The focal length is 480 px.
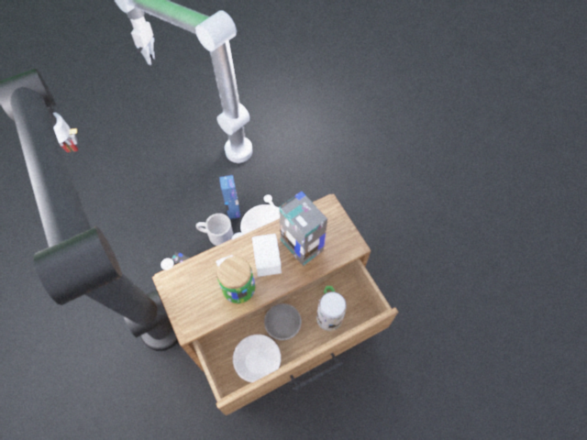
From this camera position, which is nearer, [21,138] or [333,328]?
[21,138]

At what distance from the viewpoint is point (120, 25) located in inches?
79.72

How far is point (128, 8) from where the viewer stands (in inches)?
58.52

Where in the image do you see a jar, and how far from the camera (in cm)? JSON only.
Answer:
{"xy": [236, 280], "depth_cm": 104.0}

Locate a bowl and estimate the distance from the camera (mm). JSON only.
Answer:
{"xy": [256, 357], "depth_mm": 1213}

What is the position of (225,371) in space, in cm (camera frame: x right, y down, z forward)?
(-17.0, 37.8, 120.1)

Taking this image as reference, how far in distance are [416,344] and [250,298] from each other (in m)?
0.557

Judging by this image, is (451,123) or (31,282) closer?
(31,282)

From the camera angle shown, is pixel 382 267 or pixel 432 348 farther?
pixel 382 267

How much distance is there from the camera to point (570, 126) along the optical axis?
69.90 inches

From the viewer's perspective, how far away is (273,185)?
1653 millimetres

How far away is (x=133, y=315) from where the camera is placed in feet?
3.513

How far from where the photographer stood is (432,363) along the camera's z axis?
1374 millimetres

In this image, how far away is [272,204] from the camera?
1.614 metres

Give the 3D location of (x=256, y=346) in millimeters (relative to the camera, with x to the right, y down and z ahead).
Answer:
(-94, 320, 1223)

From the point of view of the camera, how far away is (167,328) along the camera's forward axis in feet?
4.413

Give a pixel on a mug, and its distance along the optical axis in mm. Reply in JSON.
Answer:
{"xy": [217, 227], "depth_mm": 1572}

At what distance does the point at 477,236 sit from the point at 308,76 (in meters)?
0.881

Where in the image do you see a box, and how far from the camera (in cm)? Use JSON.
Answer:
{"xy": [302, 227], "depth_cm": 103.3}

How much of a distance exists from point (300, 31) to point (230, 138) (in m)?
0.688

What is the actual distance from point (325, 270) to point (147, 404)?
24.83 inches
